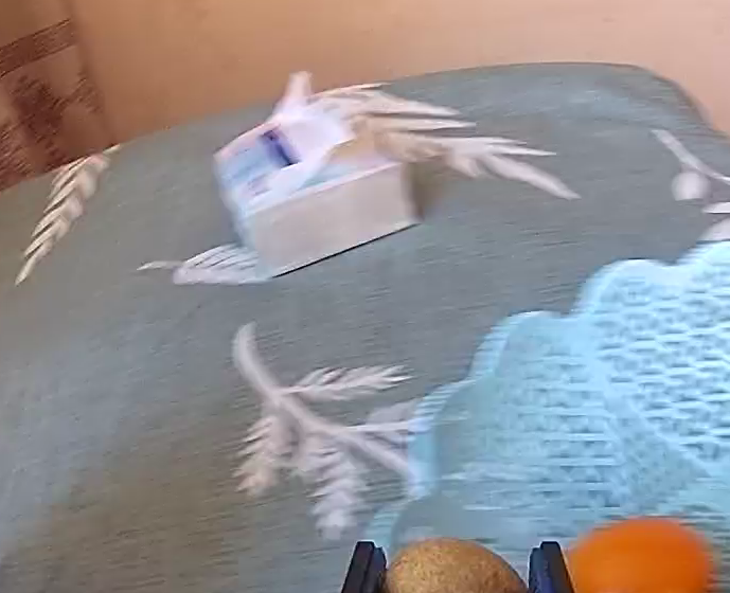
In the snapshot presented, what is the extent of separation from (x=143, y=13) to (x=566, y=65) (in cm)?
85.0

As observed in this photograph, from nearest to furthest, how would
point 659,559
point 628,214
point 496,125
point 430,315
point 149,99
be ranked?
1. point 659,559
2. point 430,315
3. point 628,214
4. point 496,125
5. point 149,99

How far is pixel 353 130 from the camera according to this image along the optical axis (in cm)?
34.5

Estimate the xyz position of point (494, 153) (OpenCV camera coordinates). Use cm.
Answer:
(8.6, -10.0, 43.3)

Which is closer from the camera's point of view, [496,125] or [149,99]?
[496,125]

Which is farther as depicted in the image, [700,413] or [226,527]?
[226,527]

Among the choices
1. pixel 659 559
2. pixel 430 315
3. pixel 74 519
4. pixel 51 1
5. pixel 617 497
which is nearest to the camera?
pixel 659 559

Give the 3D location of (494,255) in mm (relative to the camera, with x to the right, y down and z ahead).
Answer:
(65, -22, 329)

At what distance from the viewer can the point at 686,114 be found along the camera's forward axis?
1.430 ft

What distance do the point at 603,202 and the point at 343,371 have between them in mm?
182

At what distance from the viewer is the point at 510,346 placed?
7.73 inches

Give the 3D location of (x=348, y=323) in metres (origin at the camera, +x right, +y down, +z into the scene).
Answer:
(-0.008, 0.013, 0.310)

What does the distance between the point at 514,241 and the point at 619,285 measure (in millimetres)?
135

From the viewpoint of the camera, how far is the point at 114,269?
420mm

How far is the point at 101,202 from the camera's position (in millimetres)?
508

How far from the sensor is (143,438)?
0.918 ft

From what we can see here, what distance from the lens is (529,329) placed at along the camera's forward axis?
19.9 cm

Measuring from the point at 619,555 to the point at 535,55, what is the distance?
107.6cm

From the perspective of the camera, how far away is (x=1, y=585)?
8.99 inches

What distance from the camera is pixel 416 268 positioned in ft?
1.096

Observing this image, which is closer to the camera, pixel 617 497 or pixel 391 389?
pixel 617 497

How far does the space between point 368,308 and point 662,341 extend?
0.150 m

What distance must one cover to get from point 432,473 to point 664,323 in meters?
0.098
